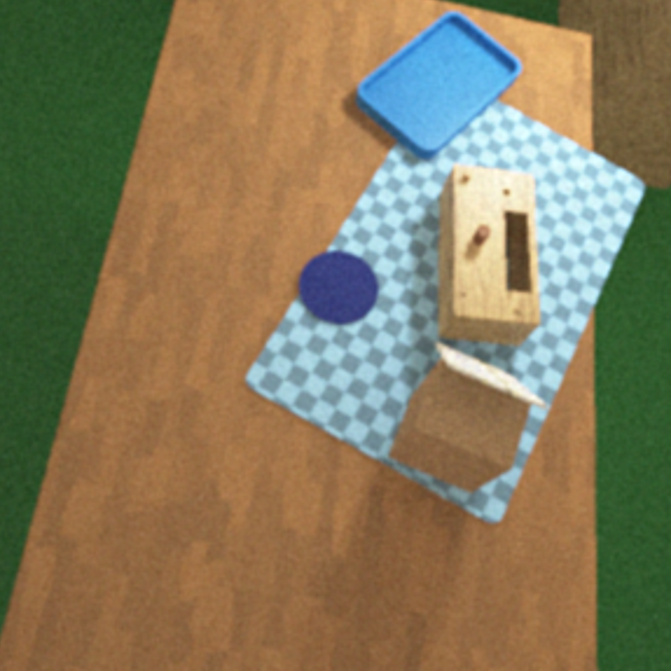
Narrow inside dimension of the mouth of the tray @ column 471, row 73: 12 centimetres
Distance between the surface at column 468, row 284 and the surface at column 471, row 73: 35 centimetres
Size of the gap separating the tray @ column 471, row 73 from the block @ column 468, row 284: 5 centimetres
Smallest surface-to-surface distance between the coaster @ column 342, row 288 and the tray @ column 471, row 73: 17 centimetres
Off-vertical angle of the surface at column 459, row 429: 89°
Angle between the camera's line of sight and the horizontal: 68°
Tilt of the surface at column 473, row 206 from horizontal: 0°
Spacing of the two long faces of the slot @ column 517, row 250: 3 centimetres
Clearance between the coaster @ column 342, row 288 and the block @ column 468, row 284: 7 centimetres
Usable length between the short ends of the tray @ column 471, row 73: 20 centimetres
